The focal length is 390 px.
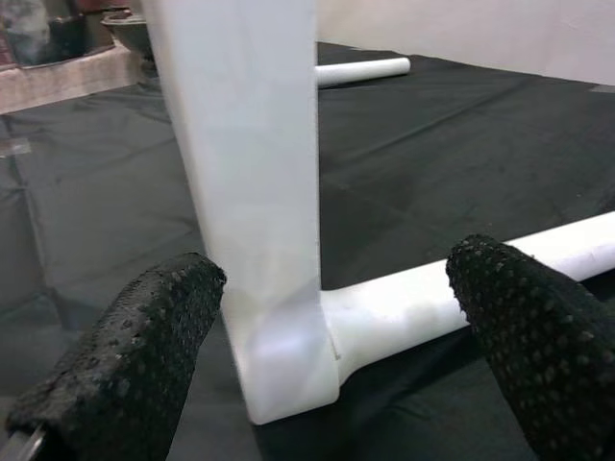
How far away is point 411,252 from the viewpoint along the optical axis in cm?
26.4

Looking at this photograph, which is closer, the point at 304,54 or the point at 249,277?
the point at 304,54

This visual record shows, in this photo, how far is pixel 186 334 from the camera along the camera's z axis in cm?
7.8

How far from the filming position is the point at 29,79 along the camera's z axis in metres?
1.066

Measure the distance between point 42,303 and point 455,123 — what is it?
0.438 metres

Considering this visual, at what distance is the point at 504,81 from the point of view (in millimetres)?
595

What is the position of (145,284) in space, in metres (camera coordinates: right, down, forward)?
(-0.032, 0.011, 0.076)

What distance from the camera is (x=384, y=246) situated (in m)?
0.272

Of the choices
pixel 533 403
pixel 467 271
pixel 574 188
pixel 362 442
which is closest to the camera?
pixel 533 403

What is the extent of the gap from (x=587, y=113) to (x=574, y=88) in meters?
0.107

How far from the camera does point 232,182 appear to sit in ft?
0.349

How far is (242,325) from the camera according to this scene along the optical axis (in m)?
0.135

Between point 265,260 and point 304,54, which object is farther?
point 265,260

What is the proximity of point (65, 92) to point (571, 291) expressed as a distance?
53.98 inches

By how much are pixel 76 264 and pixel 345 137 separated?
298mm

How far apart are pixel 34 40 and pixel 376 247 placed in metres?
1.210

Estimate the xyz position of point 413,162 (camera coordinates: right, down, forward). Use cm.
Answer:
(9.9, -6.5, 38.3)

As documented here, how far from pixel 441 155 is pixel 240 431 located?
0.318 metres

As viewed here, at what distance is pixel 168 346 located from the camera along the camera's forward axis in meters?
0.070

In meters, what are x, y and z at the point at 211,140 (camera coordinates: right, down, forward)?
(-0.025, -0.023, 0.100)

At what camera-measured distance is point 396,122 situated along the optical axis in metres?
0.482

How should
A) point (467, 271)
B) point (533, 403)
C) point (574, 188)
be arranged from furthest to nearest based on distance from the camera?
point (574, 188) → point (467, 271) → point (533, 403)

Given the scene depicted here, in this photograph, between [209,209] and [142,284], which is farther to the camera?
[209,209]
